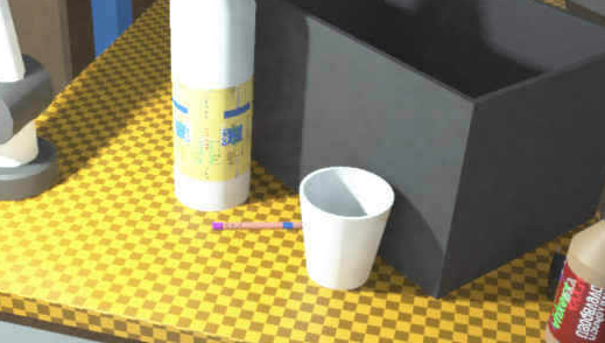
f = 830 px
Camera distance of the cup at 339,237? Use centimeters. Roughly is fine.
approximately 79 centimetres
Find the depth of the bottle at 600,289. Use centimeters. Roughly is fine.
approximately 72 centimetres
does the pen at 258,225 sit further than 200 centimetres away from the lens
Answer yes or no.
no
depth of the point at 351,81
Use centimeters. Roughly is fine.
approximately 84 centimetres
how far away is the point at 267,116 from the camera in this shot
Use centimeters. Roughly is fine.
approximately 98 centimetres
Quick one: depth of the point at 417,36? Use centimeters. Roughly is fine.
approximately 111 centimetres
